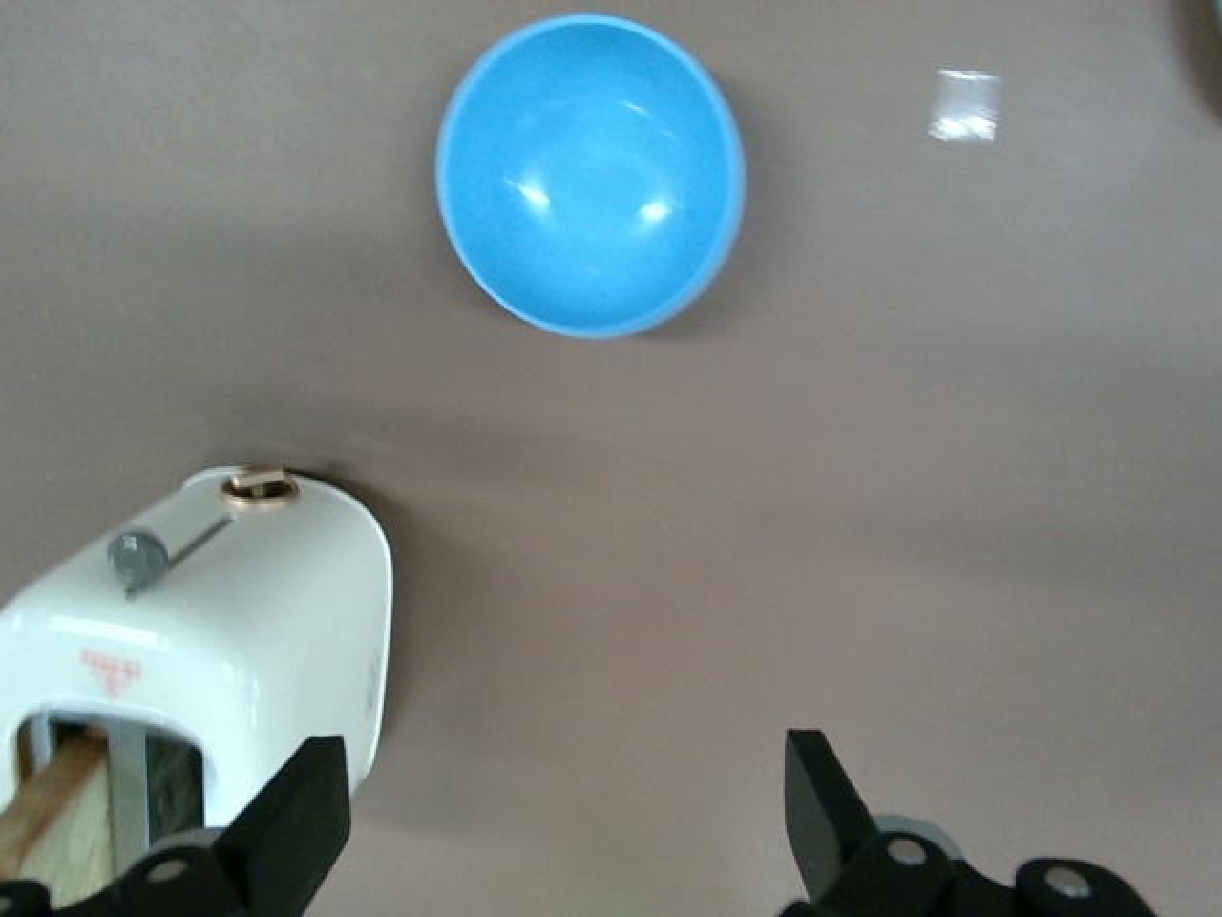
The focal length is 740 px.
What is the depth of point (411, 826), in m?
0.54
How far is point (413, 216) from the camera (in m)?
0.39
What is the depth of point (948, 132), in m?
0.36
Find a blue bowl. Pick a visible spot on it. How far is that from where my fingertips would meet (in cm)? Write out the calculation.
Where the fingertips would meet: at (570, 746), depth ≈ 16.4 cm
Blue bowl: at (587, 172), depth ≈ 37.1 cm
Forward = object depth − fingertip depth = 37.1 − 16.4 = 20.7 cm
Right of the fingertips ≈ -0.5 cm
Down from the fingertips ≈ -21.0 cm
Total distance = √(forward² + right² + down²) = √(20.7² + (-0.5)² + (-21.0)²) = 29.5 cm
